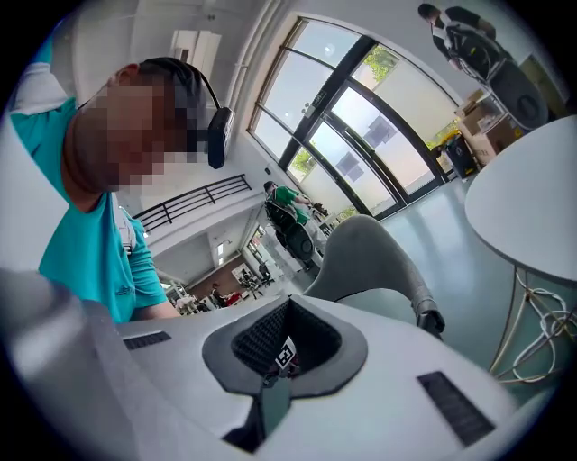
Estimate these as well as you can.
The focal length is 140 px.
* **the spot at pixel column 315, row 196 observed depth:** 3.3 m
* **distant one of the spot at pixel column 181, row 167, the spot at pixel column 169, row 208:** the spot at pixel column 181, row 167
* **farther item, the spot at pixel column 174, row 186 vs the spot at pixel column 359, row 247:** the spot at pixel column 174, row 186
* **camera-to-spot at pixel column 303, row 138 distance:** 2.7 m
